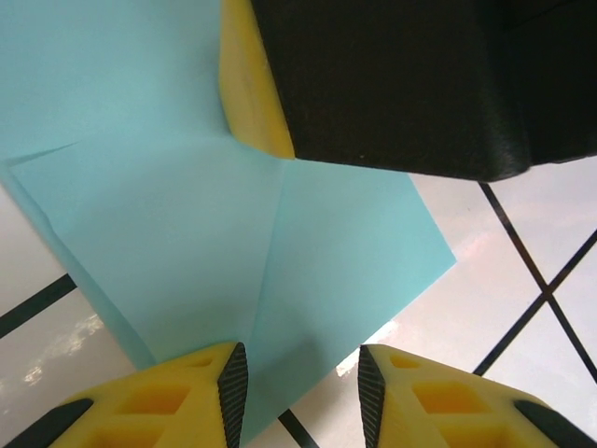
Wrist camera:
Can you tell how far the spot at column 215, row 385 is from the camera in cm?
Answer:
6.9 centimetres
i need the depth for the spot at column 382, row 401
In cm, please.
Answer:
7.0 centimetres
Find the distance between the spot at column 123, row 106 and the spot at column 506, row 320. In cm, please.
Answer:
14.0 centimetres
Distance of the spot at column 342, row 236 relative to the spot at column 67, row 409 in cm?
Answer:
7.7 centimetres
